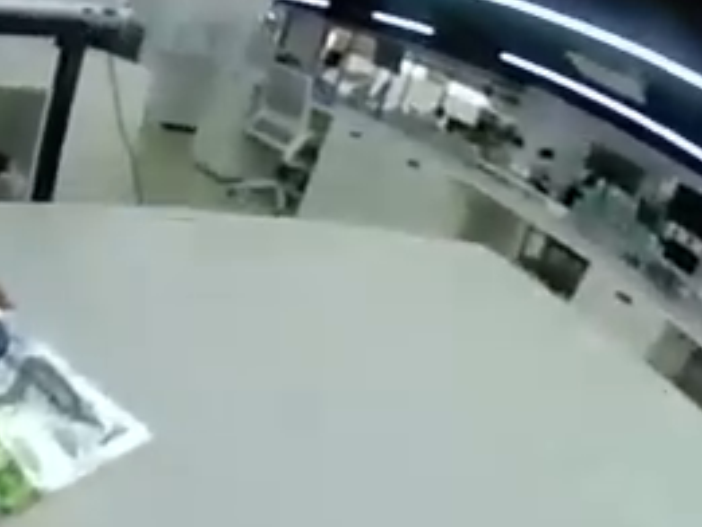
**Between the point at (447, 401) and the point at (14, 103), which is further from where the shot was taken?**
the point at (14, 103)

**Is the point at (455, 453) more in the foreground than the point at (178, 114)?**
yes

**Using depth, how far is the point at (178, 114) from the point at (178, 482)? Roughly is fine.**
472 cm

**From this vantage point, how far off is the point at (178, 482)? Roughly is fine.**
23 cm

